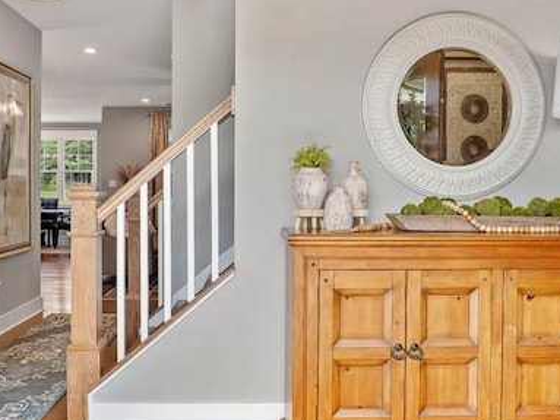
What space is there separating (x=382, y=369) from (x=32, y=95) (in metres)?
3.98

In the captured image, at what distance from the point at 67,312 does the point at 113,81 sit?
363 centimetres

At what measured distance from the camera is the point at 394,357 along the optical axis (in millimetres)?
2164

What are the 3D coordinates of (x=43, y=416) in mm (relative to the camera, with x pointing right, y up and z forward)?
(-1211, -1052, 2703)

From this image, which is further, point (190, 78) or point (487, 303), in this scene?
point (190, 78)

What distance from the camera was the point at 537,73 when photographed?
2.62m

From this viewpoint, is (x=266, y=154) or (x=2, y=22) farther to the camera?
(x=2, y=22)

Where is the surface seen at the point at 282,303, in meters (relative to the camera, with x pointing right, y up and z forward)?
(0.01, -0.45, 2.61)

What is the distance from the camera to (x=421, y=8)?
8.51ft

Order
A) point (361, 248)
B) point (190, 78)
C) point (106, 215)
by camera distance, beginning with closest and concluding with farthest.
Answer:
point (361, 248) < point (106, 215) < point (190, 78)

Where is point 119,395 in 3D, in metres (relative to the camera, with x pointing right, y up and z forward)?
(-0.78, -0.89, 2.56)

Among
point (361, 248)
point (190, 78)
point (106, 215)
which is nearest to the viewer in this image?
point (361, 248)

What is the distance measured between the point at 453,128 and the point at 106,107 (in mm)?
8390

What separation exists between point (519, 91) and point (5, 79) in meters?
3.71

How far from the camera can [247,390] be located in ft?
8.61

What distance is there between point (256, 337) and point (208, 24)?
225 cm

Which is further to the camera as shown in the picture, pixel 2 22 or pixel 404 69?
pixel 2 22

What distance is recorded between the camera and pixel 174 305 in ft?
10.7

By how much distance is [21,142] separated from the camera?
445 centimetres

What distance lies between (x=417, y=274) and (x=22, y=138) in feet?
12.2

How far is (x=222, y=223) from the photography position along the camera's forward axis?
146 inches

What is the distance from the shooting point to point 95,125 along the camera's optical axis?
1091 cm

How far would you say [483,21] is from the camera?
259cm
